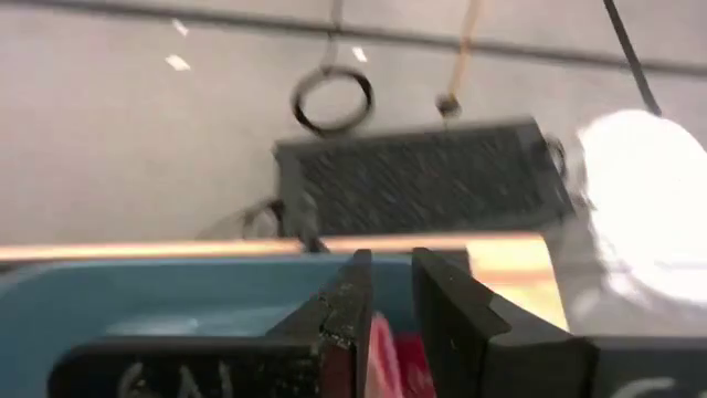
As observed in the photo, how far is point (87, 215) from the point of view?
3.387ft

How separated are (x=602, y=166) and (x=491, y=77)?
36.07 inches

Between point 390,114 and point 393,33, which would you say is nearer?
point 390,114

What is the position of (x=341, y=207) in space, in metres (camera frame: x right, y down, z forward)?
(-0.023, 0.010, 0.636)

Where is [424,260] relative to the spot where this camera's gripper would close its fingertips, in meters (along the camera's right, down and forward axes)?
(0.008, -0.003, -0.015)

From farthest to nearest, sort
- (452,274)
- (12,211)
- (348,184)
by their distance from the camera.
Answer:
(12,211), (348,184), (452,274)

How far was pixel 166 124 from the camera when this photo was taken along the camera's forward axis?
1.177 m

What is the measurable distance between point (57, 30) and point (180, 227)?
844 mm

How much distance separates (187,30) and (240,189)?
0.674 metres

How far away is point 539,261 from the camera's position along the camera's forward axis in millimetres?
377

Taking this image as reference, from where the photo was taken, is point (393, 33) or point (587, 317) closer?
point (587, 317)

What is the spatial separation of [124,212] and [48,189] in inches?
8.76

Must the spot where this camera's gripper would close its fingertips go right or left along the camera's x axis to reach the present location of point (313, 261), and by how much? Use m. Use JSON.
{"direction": "left", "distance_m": 0.036}

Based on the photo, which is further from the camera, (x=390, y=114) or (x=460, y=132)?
(x=390, y=114)

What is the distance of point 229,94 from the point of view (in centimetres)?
126.1

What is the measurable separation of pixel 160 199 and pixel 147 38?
632 mm

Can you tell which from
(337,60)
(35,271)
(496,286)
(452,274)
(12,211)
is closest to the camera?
(452,274)

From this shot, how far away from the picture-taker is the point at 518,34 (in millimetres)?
1657

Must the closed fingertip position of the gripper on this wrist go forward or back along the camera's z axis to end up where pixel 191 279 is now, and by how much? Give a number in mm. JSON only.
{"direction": "forward", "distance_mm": 111}

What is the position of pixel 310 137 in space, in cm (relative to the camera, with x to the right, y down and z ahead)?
(-15.4, -22.4, 125.9)

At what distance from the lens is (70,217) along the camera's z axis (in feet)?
3.348

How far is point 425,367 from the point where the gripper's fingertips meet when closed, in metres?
0.182

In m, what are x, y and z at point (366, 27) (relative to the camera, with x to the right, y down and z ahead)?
(0.047, -0.729, 1.492)

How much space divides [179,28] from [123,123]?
437mm

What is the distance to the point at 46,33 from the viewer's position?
1208 mm

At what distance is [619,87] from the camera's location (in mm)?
1661

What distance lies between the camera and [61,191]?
1.039m
